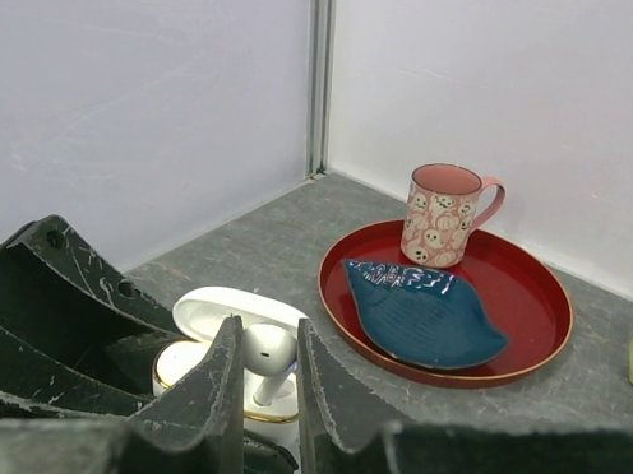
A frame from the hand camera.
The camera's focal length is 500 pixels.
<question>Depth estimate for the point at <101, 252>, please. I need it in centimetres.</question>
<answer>70.8 centimetres from the camera.</answer>
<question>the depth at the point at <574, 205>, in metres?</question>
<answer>Roughly 0.695 metres.</answer>
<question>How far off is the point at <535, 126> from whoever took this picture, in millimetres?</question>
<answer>Looks like 692 millimetres.</answer>
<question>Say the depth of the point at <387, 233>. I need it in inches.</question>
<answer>29.0 inches from the camera.</answer>
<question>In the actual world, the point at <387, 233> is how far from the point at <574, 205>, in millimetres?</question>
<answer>Roughly 251 millimetres in a straight line.</answer>
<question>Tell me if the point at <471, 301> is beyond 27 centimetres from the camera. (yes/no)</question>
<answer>yes</answer>
